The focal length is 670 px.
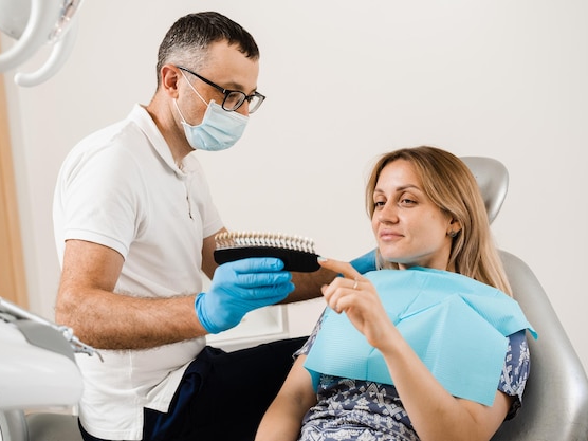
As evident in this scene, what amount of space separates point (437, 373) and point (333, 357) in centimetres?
23

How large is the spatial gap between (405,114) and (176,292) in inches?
59.6

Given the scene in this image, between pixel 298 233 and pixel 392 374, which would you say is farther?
pixel 298 233

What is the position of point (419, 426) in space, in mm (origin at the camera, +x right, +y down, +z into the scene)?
(217, 358, 1153)

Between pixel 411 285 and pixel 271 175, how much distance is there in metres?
1.55

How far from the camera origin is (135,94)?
3012 millimetres

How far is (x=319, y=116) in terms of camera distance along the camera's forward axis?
9.29 feet

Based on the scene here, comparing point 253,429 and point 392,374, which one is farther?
point 253,429

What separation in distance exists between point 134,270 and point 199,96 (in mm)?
450

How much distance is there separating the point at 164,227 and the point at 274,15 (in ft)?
5.19

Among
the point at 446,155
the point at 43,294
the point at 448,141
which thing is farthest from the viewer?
the point at 43,294

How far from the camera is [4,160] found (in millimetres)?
3083

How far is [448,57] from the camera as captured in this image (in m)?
2.68

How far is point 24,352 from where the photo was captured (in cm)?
61

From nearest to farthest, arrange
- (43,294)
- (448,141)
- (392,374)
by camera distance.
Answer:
(392,374), (448,141), (43,294)

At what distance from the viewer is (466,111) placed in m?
2.69

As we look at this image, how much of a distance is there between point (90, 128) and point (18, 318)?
2447 millimetres

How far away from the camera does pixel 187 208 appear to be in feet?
5.39

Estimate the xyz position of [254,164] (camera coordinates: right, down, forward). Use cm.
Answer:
(-17, -25, 292)

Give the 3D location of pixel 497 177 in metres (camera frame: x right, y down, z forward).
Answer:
(0.49, -0.11, 1.61)

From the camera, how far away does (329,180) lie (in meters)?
2.86

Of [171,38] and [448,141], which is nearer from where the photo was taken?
[171,38]

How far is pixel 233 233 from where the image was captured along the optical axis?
4.26ft
